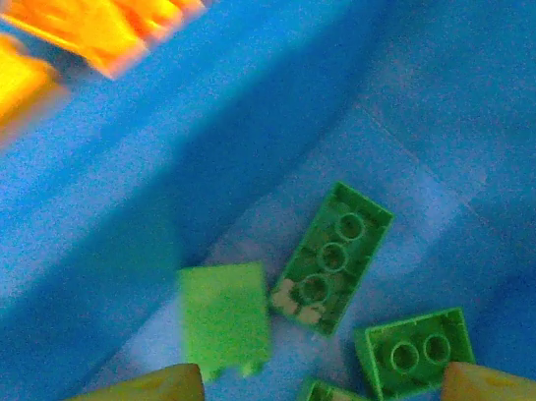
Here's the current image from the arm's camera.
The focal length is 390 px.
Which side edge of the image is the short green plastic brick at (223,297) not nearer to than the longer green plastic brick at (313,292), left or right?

right

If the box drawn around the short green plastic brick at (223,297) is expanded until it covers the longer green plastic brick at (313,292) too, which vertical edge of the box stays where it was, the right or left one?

left

